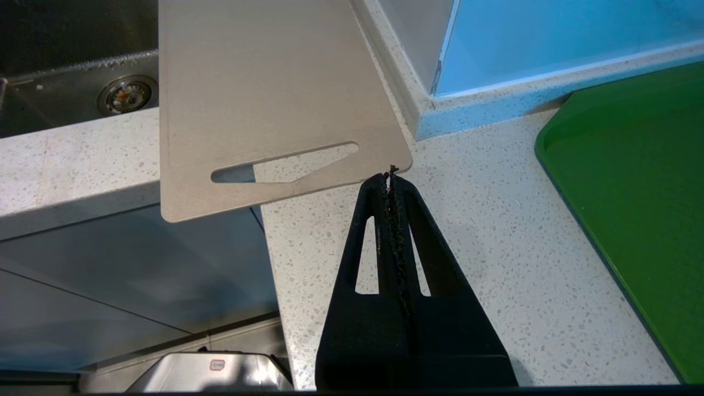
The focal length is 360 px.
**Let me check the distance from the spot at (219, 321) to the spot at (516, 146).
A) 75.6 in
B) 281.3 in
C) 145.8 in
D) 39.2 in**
D

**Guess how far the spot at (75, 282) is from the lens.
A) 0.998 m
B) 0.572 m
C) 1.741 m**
B

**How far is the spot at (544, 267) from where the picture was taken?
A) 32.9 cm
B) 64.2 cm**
A

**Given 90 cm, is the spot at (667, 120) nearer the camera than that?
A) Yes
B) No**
A

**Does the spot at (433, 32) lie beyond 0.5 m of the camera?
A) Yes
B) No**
B

